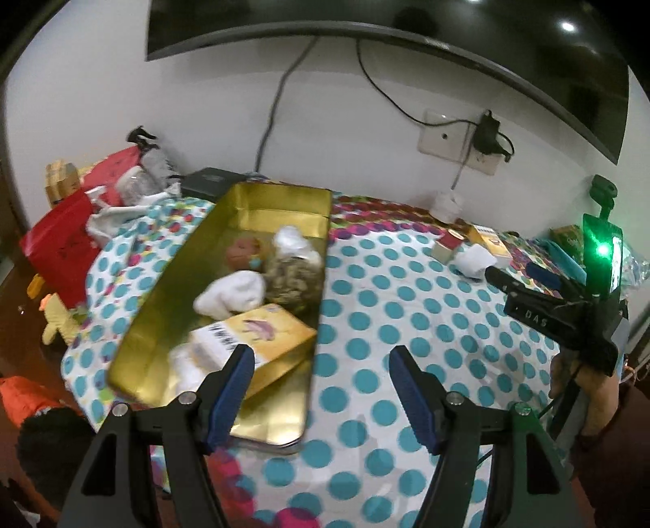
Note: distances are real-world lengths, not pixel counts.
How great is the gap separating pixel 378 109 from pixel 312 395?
1.455ft

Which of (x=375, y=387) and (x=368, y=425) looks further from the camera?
(x=375, y=387)

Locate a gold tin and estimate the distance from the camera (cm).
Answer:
[264,203], 37.9 cm

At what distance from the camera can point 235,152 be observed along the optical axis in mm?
451

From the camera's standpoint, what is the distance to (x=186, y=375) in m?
0.156

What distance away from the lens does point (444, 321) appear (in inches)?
10.41

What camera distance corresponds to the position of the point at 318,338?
9.35 inches

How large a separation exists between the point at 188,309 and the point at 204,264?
0.236 feet

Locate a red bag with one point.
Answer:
(61, 247)

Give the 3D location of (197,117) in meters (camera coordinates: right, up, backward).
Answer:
(-0.259, 0.343, -0.395)

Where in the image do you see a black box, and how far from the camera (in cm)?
(211, 180), 42.4 cm

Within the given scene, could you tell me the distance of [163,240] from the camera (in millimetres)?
326

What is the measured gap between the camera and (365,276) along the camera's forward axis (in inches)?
12.09

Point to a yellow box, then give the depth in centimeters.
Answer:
(260, 337), 17.3 centimeters

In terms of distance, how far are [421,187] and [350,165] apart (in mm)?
148

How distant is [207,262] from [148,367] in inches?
6.00

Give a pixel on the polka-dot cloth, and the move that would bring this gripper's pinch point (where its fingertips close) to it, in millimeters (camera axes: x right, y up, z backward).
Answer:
[406, 325], offset (93, -14, -127)

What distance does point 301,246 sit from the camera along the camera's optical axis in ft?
0.913

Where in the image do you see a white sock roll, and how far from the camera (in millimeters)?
(233, 292), 203 millimeters

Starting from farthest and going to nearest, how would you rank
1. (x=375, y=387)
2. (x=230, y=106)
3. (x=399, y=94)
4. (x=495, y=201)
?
(x=495, y=201) → (x=230, y=106) → (x=399, y=94) → (x=375, y=387)

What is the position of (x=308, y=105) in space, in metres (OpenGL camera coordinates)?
(-0.023, 0.315, -0.371)

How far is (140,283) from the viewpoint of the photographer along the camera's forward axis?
26.1 centimetres

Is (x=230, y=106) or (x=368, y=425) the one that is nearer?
(x=368, y=425)
